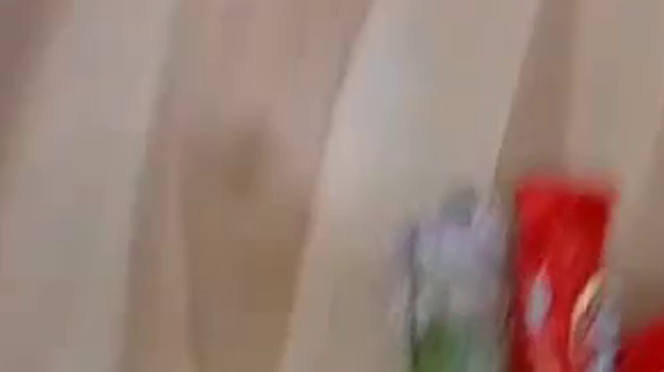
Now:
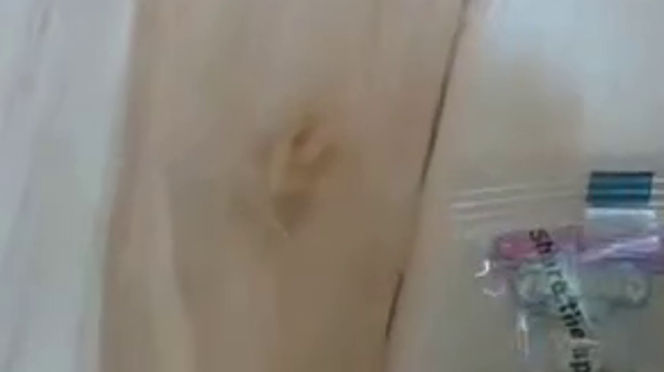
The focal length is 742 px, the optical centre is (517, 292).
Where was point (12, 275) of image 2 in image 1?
[82, 201]
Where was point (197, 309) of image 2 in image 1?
[190, 223]
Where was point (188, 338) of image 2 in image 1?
[184, 240]
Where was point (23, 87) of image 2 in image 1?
[98, 98]
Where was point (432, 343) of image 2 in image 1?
[322, 244]
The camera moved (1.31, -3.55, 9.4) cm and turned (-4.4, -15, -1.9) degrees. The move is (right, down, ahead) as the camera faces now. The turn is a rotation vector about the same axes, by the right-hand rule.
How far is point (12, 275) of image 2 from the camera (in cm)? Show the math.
Match in image 1: (82, 201)
Lens distortion: small
With the camera's turn undone = (82, 201) rotated by (4.4, 15, 1.9) degrees = (313, 145)
Parallax in x = 313 - 12 = 301 px
Pixels from centre = 313 - 517 = -204 px
Depth = (focal length * move right - pixels from centre * move ahead) / parallax = (742 * 1.31 - (-204) * 9.4) / 301 = (972.02 - (-1917.6)) / 301 = 2889.62 / 301 = 9.6 cm
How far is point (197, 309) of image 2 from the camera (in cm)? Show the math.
Match in image 1: (190, 223)
Lens distortion: small
With the camera's turn undone = (190, 223) rotated by (4.4, 15, 1.9) degrees = (403, 165)
Parallax in x = 403 - 197 = 206 px
Pixels from centre = 403 - 517 = -114 px
Depth = (focal length * move right - pixels from centre * move ahead) / parallax = (742 * 1.31 - (-114) * 9.4) / 206 = (972.02 - (-1071.6)) / 206 = 2043.62 / 206 = 9.9 cm
